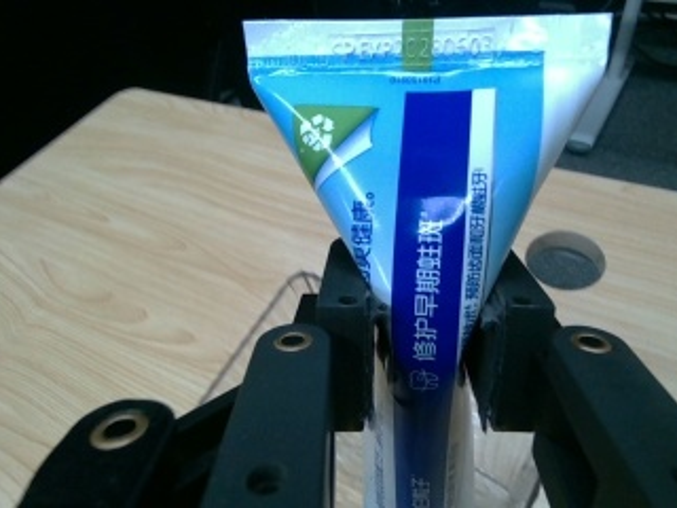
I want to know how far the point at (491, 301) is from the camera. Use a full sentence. The point at (491, 301) is at a depth of 80 mm.
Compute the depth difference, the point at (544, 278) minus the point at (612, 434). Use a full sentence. How much farther the point at (544, 278) is than the point at (612, 434) from the camera: 238 mm.
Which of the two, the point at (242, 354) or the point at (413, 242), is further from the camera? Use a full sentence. Between the point at (413, 242) and the point at (242, 354), the one that lies farther from the camera is the point at (242, 354).
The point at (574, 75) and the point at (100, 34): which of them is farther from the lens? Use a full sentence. Looking at the point at (574, 75) and the point at (100, 34), the one further back is the point at (100, 34).
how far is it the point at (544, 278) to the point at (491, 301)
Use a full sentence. The segment joining the point at (544, 278) and the point at (491, 301) has a length of 235 mm.
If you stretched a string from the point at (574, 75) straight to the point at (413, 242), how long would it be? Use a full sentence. The estimated distance from the point at (413, 242) to the point at (574, 75) is 37 mm.
